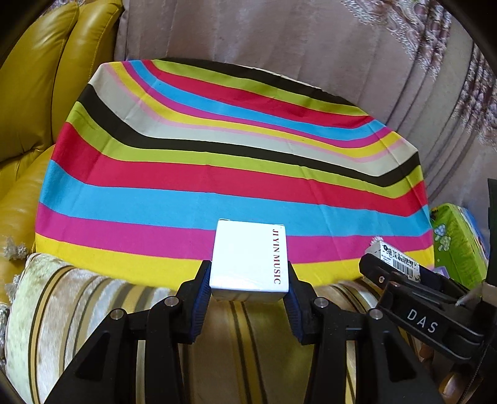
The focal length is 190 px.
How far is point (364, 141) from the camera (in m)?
0.531
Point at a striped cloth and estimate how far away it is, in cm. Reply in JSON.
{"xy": [164, 148], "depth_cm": 31.9}
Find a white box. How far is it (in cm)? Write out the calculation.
Location: (249, 268)
Edge pixels: (212, 258), (287, 266)
Size in pixels = √((287 - 212)² + (266 - 258)²) = 75 px
Actual size ≈ 3.9 cm
Distance from the camera = focal length · actual size / size in pixels = 190 · 3.9 / 75 = 9.9 cm
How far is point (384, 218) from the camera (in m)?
0.338
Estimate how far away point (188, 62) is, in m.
0.436
